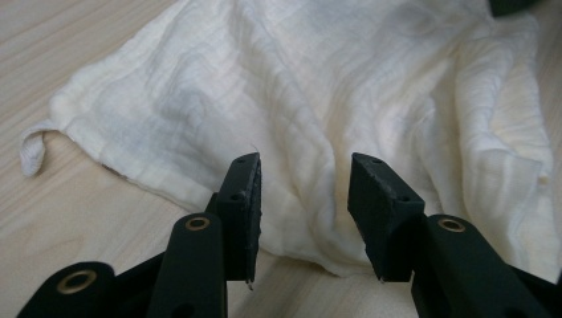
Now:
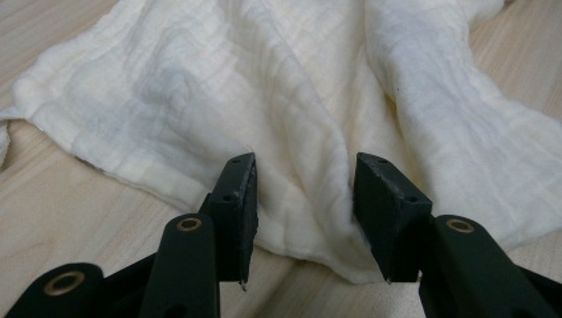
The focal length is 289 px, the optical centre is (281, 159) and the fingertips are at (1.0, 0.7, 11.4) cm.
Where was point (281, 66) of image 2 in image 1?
[284, 91]
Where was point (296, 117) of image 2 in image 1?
[295, 135]
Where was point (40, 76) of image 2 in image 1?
[72, 93]
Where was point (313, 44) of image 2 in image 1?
[313, 70]
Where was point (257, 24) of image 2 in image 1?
[264, 53]
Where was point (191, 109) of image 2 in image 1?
[206, 126]
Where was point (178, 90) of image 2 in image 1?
[194, 109]
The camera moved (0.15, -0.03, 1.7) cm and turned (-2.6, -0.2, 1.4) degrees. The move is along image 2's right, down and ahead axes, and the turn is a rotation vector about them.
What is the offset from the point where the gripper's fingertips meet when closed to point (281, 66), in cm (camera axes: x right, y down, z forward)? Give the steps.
In image 1: (284, 91)
Lens distortion: small
Corrected for the turn = (284, 91) rotated by (2.6, 0.2, -1.4) degrees = (283, 77)
Shift in y = 77 − 66 = 11 px
Pixels from centre = 77 − 159 = -82 px
Depth = (focal length × move down − pixels from centre × move ahead) ÷ shift = (289 × (-0.03) − (-82) × 1.7) ÷ 11 = (-8.67 − (-139.4)) ÷ 11 = 130.73 ÷ 11 = 11.9 cm
Right of the camera = (x − centre x) × depth ÷ focal length = (281 − 281) × 11.9 ÷ 289 = 0.0 cm
Down from the camera = (y − centre y) × depth ÷ focal length = (66 − 159) × 11.9 ÷ 289 = -3.8 cm
From the fingertips = (right, down, depth) − fingertips = (0.0, -3.8, 11.9) − (1.0, 0.7, 11.4) = (-1.0, -4.5, 0.5) cm
If I closed now, would that point be between the fingertips? no
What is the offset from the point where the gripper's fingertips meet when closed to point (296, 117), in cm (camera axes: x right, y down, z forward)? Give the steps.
In image 1: (295, 135)
Lens distortion: small
Corrected for the turn = (295, 135) rotated by (2.6, 0.2, -1.4) degrees = (295, 121)
Shift in y = 121 − 117 = 4 px, too small to triangulate
Depth ≈ 10.3 cm
Right of the camera = (x − centre x) × depth ÷ focal length = (296 − 281) × 10.3 ÷ 289 = 0.5 cm
Down from the camera = (y − centre y) × depth ÷ focal length = (117 − 159) × 10.3 ÷ 289 = -1.5 cm
From the fingertips = (right, down, depth) − fingertips = (0.5, -1.5, 10.3) − (1.0, 0.7, 11.4) = (-0.5, -2.2, -1.1) cm
If I closed now, would that point be between the fingertips? no
